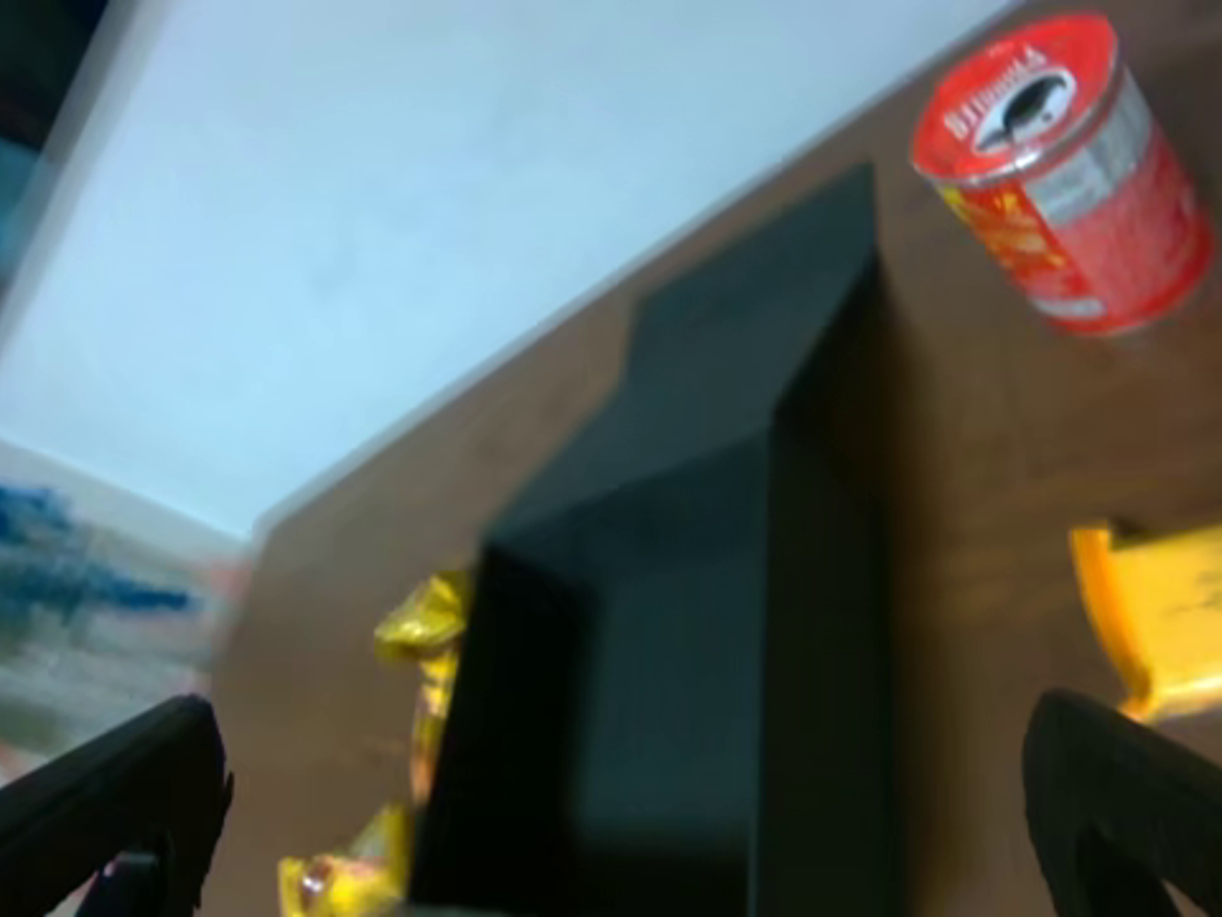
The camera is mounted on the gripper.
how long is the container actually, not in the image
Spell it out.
twelve centimetres
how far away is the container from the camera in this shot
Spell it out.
twenty-six centimetres
